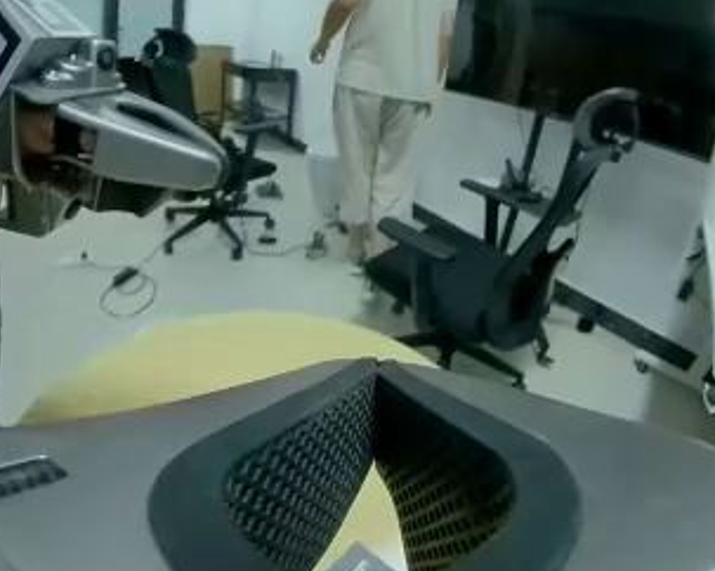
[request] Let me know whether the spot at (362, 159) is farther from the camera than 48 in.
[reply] yep
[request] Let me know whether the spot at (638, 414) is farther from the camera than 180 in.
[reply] nope
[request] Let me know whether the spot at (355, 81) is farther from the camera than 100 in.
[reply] nope
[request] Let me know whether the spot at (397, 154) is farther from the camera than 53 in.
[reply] yep
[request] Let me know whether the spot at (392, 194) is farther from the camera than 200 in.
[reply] nope
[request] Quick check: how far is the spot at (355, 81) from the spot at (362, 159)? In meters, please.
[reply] The distance is about 0.531 m.
